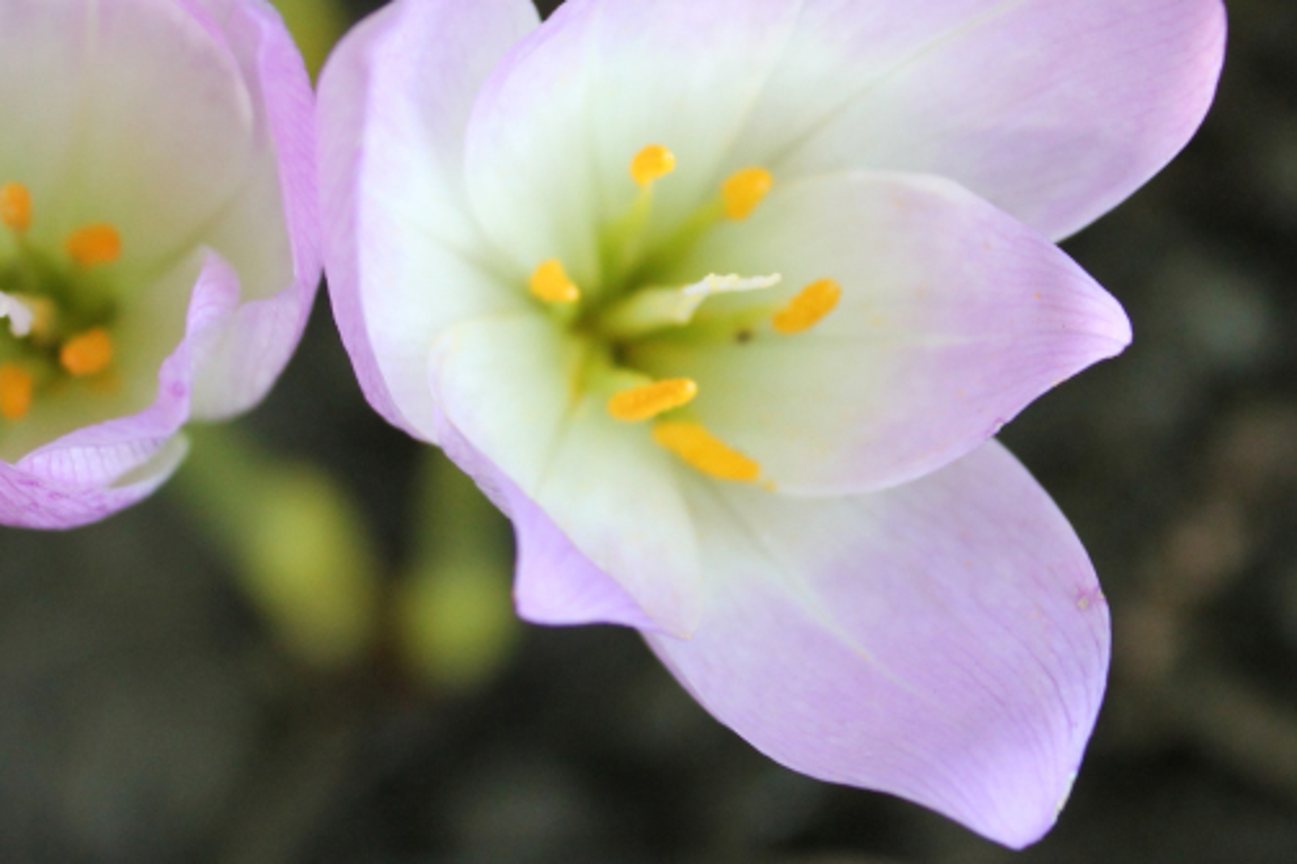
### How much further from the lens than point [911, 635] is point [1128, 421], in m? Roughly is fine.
I'd say 0.11 m.

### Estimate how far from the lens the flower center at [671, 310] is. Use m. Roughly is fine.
I'd estimate 0.16 m.

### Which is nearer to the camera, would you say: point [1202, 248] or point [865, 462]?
Point [865, 462] is closer.

